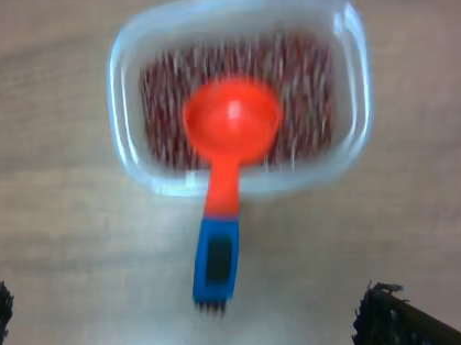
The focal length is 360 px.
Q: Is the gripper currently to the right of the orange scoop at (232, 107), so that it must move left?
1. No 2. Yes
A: 1
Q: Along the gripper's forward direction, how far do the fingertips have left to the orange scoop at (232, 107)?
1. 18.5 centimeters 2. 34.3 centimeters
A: 1
